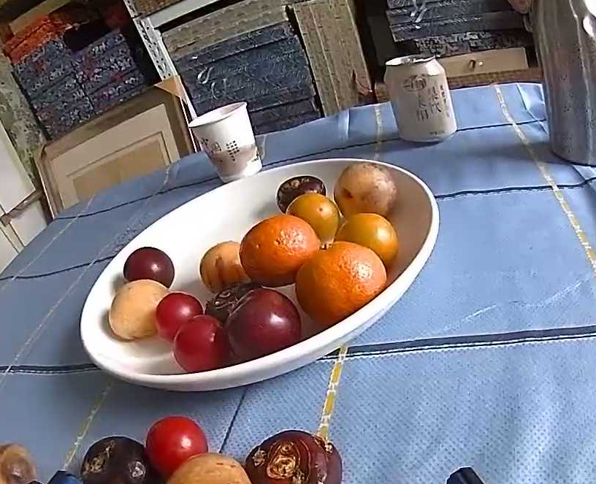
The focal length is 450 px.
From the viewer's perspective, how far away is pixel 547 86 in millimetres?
345

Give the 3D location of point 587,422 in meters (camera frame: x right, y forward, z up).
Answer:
(0.128, 0.154, -0.069)

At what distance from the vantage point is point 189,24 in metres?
1.280

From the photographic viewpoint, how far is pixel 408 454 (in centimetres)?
17.2

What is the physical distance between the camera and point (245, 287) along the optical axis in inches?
10.33

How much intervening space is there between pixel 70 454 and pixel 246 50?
1.292 m

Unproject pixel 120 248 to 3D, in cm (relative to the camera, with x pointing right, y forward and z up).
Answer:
(-19.9, 48.2, -0.1)

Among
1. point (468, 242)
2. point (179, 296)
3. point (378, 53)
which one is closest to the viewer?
point (179, 296)

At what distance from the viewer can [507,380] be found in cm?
18.8

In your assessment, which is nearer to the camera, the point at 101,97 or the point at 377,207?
the point at 377,207

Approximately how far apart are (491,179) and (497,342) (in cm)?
19.3

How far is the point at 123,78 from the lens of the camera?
1.430m

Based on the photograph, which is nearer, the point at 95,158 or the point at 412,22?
the point at 412,22

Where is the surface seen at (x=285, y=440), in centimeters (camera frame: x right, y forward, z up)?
(-0.4, 17.3, -8.2)

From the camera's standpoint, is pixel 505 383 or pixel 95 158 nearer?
pixel 505 383

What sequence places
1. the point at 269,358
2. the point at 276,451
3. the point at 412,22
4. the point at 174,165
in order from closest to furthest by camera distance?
the point at 276,451
the point at 269,358
the point at 174,165
the point at 412,22

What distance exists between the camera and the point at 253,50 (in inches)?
51.04

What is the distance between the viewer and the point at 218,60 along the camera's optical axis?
132.4 cm

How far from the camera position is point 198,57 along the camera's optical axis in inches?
52.24

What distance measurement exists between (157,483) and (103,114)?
147.6cm

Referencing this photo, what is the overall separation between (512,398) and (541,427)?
2.1 cm

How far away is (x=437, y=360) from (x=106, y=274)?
0.852 ft

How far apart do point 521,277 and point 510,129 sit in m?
0.268
